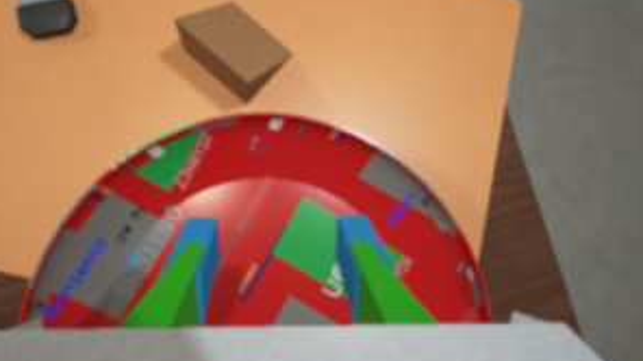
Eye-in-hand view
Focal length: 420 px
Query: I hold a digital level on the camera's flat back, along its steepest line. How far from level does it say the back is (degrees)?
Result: 13 deg.
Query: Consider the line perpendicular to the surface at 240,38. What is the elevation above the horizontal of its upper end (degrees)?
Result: 47 deg.
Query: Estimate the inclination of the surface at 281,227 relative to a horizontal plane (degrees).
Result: 0 deg.
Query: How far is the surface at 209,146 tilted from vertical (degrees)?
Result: 56 deg.
